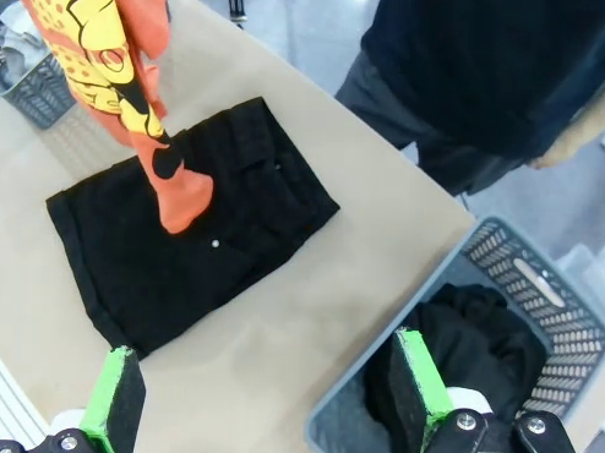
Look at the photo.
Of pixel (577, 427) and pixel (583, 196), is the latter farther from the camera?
yes
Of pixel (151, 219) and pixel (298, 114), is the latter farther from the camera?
yes
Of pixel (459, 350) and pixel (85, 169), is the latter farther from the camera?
yes
